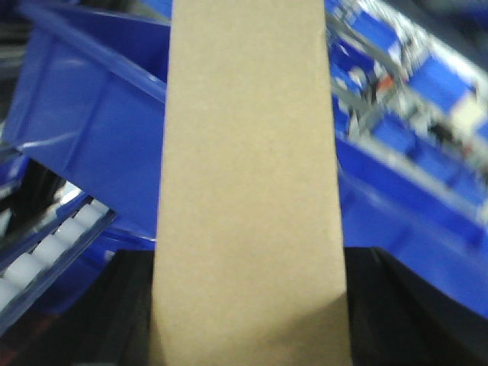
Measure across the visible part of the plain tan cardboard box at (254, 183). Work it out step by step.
Actual size ≈ 4.6 cm
Edges: (162, 183), (336, 183)
Size in pixels = 336 - 162 = 174 px
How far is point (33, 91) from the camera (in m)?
0.407
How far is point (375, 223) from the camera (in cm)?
47.6
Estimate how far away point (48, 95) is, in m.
0.407
